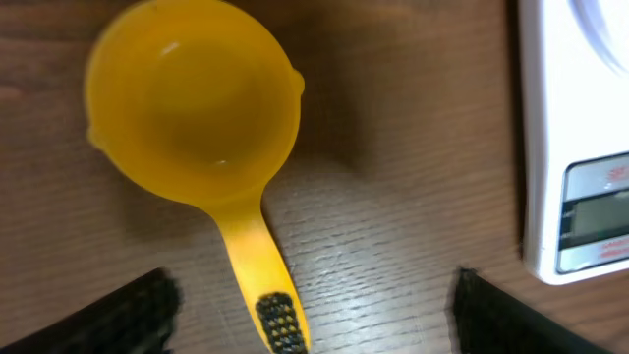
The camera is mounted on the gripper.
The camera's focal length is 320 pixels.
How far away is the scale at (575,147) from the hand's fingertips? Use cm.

12.5 centimetres.

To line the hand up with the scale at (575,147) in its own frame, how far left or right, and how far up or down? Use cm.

Right by 10.9 centimetres, up by 2.5 centimetres.

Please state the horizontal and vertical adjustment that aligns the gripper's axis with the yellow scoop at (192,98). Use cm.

Left by 4.7 centimetres, up by 4.5 centimetres.

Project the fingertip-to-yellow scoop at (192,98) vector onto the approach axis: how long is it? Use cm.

5.3 centimetres.

